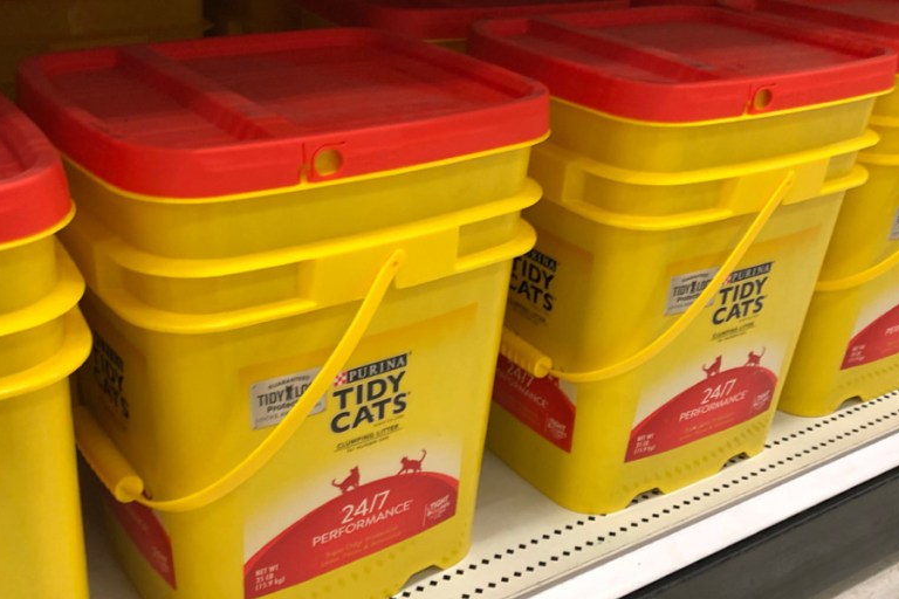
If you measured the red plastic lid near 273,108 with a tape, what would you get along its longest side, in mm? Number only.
350

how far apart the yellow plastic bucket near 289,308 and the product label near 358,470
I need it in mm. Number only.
175

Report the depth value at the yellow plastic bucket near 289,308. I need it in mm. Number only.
918

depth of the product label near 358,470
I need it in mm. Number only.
1041

